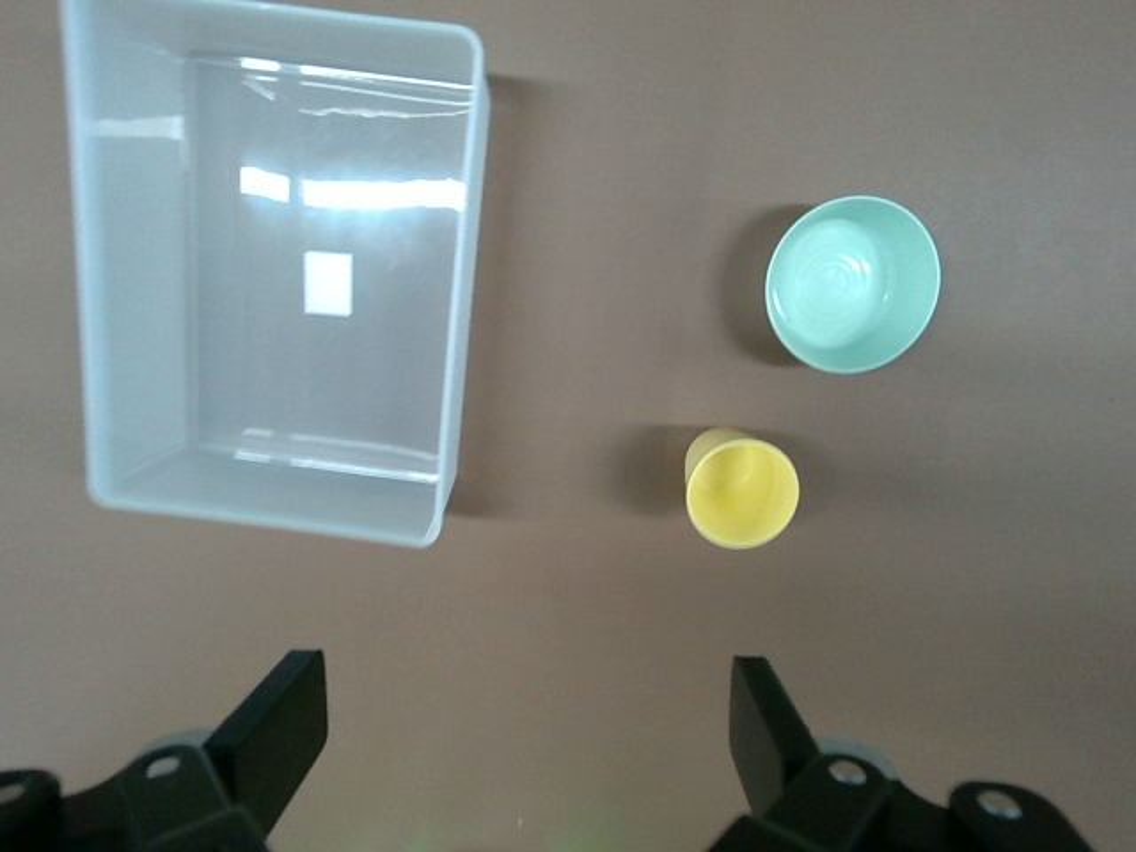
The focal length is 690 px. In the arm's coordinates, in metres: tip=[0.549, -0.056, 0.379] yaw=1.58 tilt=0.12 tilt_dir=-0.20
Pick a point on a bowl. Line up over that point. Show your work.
Bowl: at (854, 276)
Going straight down, the gripper lands at: (573, 411)
Gap right in the picture ≈ 0.213 m
Gap up in the picture ≈ 0.101 m
Picture right, in the arm's axes = (cos(yaw), sin(yaw)) = (cos(1.58), sin(1.58)) = (-0.009, 1.000)
Picture up, in the arm's axes = (-sin(yaw), cos(yaw)) = (-1.000, -0.009)
Move = gap right × picture right + gap up × picture up = 0.213 × (-0.009, 1.000) + 0.101 × (-1.000, -0.009) = (-0.103, 0.212) m
Target = tip + move = (0.549, -0.056) + (-0.103, 0.212) = (0.446, 0.156) m
Length of the move = √((-0.103)² + 0.212²) = 0.236 m
Lined up already (within 0.02 m)? 0.236 ≥ 0.02, so no
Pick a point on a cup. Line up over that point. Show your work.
Cup: at (742, 489)
Going straight down, the gripper lands at: (573, 411)
Gap right in the picture ≈ 0.134 m
Gap up in the picture ≈ -0.063 m
Picture right, in the arm's axes = (cos(yaw), sin(yaw)) = (cos(1.58), sin(1.58)) = (-0.009, 1.000)
Picture up, in the arm's axes = (-sin(yaw), cos(yaw)) = (-1.000, -0.009)
Move = gap right × picture right + gap up × picture up = 0.134 × (-0.009, 1.000) + (-0.063) × (-1.000, -0.009) = (0.062, 0.135) m
Target = tip + move = (0.549, -0.056) + (0.062, 0.135) = (0.611, 0.079) m
Length of the move = √(0.062² + 0.135²) = 0.149 m
Lined up already (within 0.02 m)? 0.149 ≥ 0.02, so no
